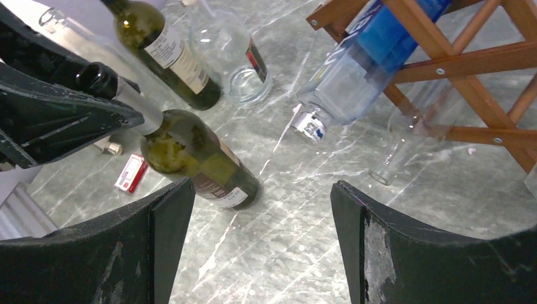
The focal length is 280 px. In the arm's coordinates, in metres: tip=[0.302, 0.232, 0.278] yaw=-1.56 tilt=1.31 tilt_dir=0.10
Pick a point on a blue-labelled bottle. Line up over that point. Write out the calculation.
Blue-labelled bottle: at (358, 69)
Spot straight below the gripper: (328, 240)
Gap right in the image ≈ 0.064 m
Gap up in the image ≈ 0.145 m
Image right, in the arm's axes = (cos(yaw), sin(yaw)) = (cos(-1.56), sin(-1.56)) = (0.011, -1.000)
Image up, in the arm's axes = (-sin(yaw), cos(yaw)) = (1.000, 0.011)
Move = gap right × image right + gap up × image up = 0.064 × (0.011, -1.000) + 0.145 × (1.000, 0.011) = (0.146, -0.062) m
New position = tip + move = (0.302, 0.232) + (0.146, -0.062) = (0.448, 0.170) m
Length of the move = √(0.146² + (-0.062)²) = 0.159 m
Already lined up (within 0.02 m)? 0.159 ≥ 0.02, so no
